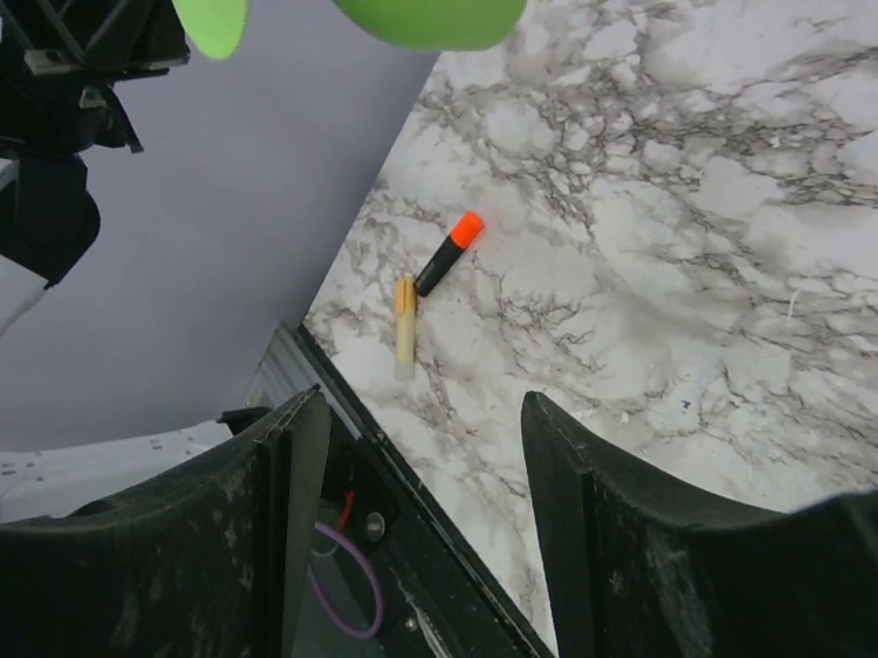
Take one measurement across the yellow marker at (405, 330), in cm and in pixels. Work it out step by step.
Real size ≈ 11.5 cm
Endpoints: (405, 277), (405, 379)
Size in the image = 379 − 277 = 102 px
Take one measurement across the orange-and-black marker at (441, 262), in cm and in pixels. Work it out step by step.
Real size ≈ 10.8 cm
Endpoints: (417, 294), (478, 216)
Size in the image = √((478 − 417)² + (294 − 216)²) = 99 px
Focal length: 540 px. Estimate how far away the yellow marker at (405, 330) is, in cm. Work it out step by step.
Depth = focal length × real size / size in the image = 540 × 11.5 / 102 = 60.9 cm
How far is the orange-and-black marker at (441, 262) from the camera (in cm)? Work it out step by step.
Depth = focal length × real size / size in the image = 540 × 10.8 / 99 = 58.9 cm
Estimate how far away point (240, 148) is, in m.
0.669
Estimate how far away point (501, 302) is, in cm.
52.0
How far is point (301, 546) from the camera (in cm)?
11.8
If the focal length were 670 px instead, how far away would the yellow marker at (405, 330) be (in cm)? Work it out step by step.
Depth = focal length × real size / size in the image = 670 × 11.5 / 102 = 75.5 cm
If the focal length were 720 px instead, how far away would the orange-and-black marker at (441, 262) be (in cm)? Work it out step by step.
Depth = focal length × real size / size in the image = 720 × 10.8 / 99 = 78.5 cm
